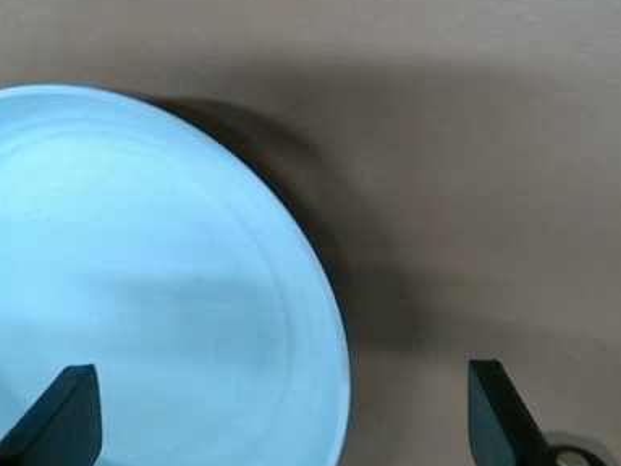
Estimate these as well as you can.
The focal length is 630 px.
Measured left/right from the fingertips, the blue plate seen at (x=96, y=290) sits eight centimetres left.
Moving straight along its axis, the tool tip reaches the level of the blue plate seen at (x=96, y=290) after nine centimetres.
